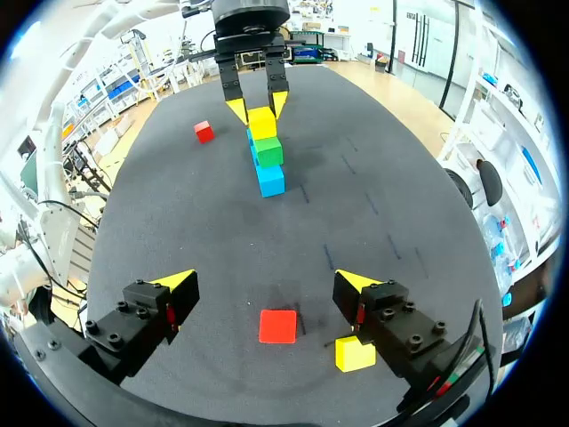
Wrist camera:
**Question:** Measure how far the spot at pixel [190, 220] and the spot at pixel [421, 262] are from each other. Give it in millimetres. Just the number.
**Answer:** 306

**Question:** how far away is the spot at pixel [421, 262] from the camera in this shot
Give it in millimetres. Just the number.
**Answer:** 170

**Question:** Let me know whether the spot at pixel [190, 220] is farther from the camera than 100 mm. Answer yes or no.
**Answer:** yes

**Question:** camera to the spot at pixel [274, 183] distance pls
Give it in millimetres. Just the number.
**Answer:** 228

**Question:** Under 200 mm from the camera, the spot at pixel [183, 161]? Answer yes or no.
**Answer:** no

